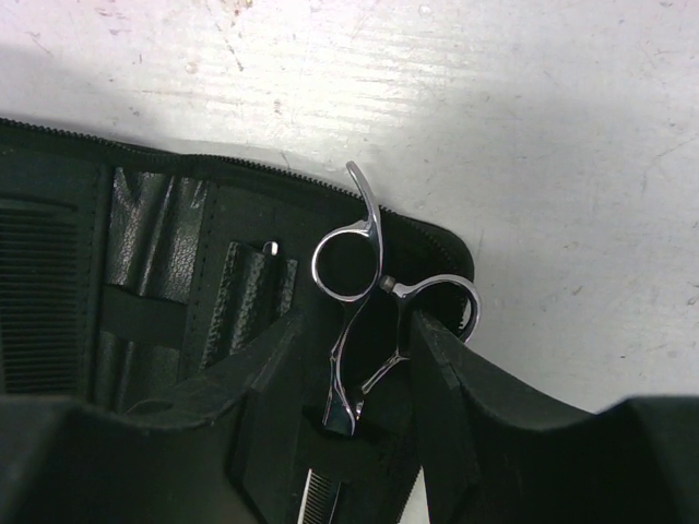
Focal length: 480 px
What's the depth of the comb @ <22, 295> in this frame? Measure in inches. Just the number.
6.4
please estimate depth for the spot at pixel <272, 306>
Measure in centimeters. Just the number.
16.2
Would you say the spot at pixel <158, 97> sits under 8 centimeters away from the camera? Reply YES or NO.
NO
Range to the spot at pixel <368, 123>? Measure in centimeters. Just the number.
15.1
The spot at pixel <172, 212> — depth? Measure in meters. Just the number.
0.160
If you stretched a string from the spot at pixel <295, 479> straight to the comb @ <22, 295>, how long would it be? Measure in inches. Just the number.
4.5
